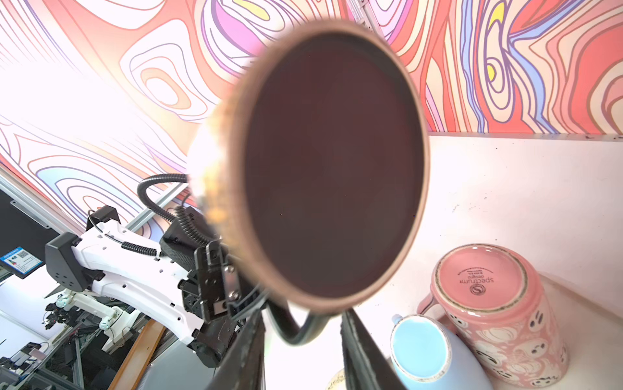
| the pink mug at <485, 286> distance (gripper tips) | 21.7 centimetres. |
| gripper translation to the blue mug at <433, 360> | Right 12.7 centimetres, down 13.2 centimetres, forward 5.2 centimetres. |
